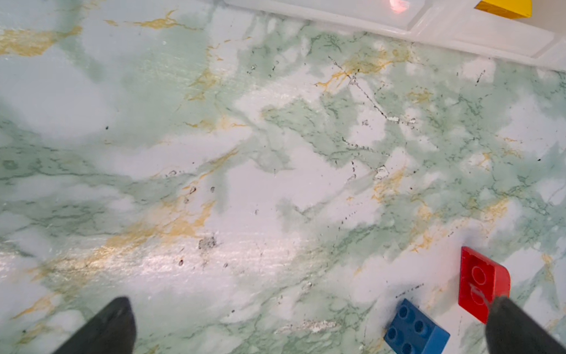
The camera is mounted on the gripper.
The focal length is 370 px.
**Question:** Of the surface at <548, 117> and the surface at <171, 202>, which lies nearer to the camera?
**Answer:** surface at <171, 202>

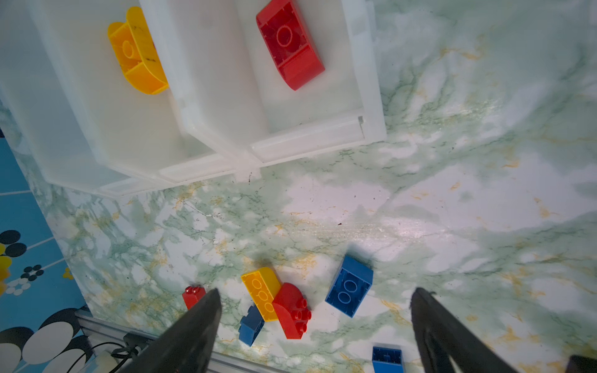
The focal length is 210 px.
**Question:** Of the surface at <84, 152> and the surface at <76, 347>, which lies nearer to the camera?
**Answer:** surface at <84, 152>

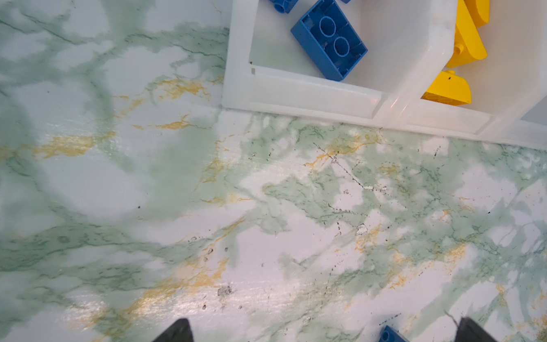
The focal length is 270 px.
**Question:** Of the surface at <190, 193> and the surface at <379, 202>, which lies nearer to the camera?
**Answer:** surface at <190, 193>

